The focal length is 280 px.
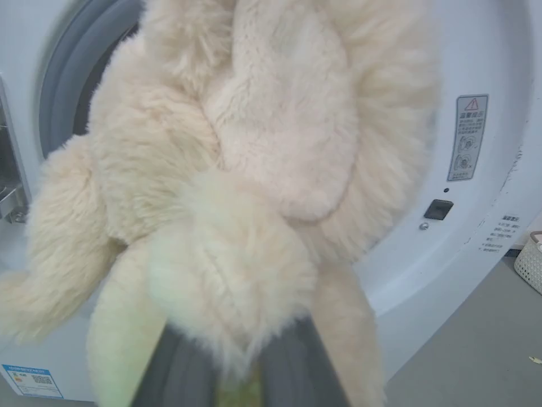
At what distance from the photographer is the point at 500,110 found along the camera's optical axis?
0.238 meters

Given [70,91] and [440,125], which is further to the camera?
[440,125]

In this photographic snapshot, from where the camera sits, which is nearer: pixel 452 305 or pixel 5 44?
pixel 5 44

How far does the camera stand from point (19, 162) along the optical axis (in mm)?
215

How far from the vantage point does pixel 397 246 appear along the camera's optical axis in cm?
32.1

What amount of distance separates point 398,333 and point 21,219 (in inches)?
18.24

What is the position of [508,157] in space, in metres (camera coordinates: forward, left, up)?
(0.253, -0.208, 0.041)

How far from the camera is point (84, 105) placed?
201mm

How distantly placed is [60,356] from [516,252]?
1.522m

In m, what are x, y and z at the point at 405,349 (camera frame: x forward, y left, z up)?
(0.413, -0.191, -0.209)

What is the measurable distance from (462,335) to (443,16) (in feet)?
2.873

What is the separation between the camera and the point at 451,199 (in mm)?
290

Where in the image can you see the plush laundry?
(239, 170)

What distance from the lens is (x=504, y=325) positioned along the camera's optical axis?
861mm

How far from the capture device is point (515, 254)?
1179 millimetres

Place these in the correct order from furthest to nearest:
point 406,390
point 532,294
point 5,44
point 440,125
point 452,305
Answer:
point 532,294
point 406,390
point 452,305
point 440,125
point 5,44

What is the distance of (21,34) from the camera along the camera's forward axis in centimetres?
16.8

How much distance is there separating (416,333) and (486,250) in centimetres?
15.3
